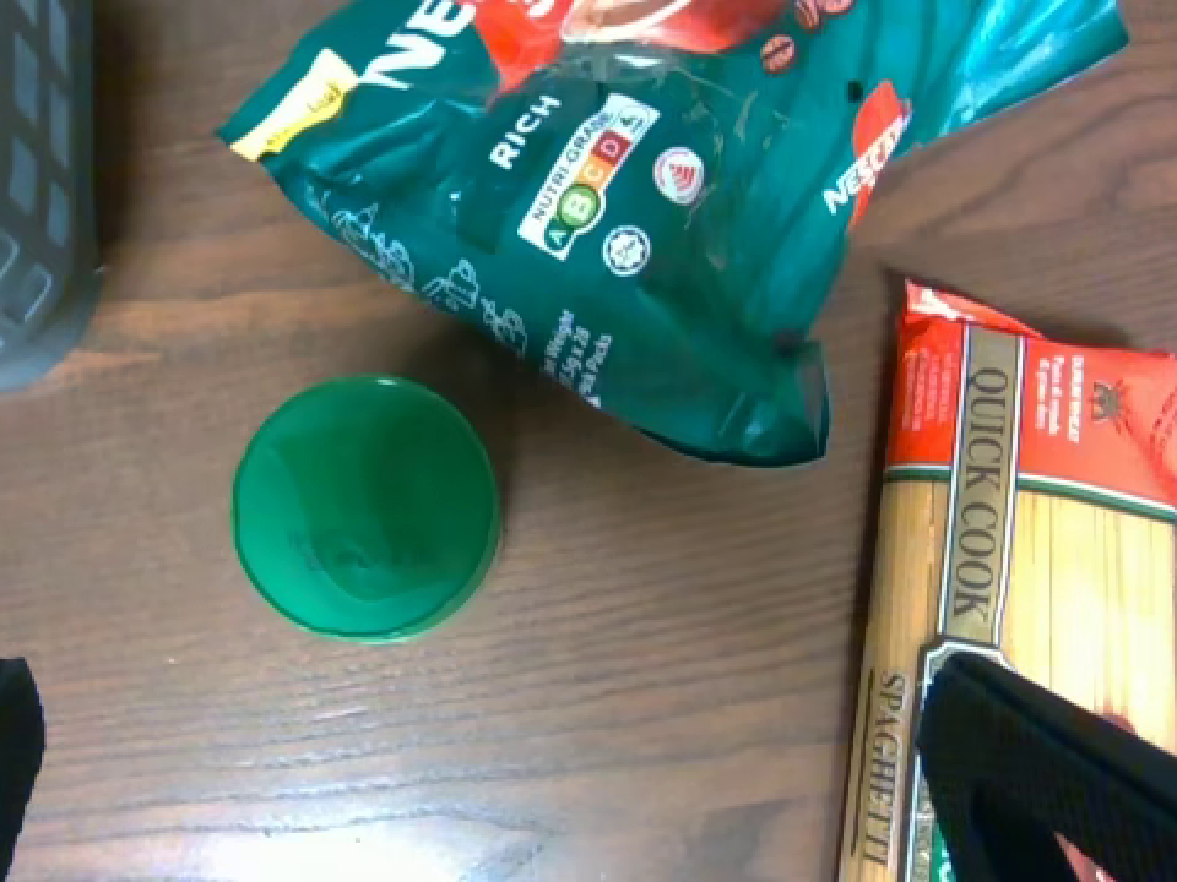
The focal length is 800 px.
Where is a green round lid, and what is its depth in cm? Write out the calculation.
Location: (366, 505)
Endpoints: (231, 509), (501, 509)
Span in the image = 501 − 231 = 270 px
Actual span ≈ 6.5 cm
Depth = focal length × actual span / span in the image = 800 × 6.5 / 270 = 19.3 cm
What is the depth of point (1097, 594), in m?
0.231
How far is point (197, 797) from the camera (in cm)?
25.6
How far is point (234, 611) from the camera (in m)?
0.269
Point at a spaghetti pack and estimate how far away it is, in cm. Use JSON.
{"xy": [1026, 611], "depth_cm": 23.0}
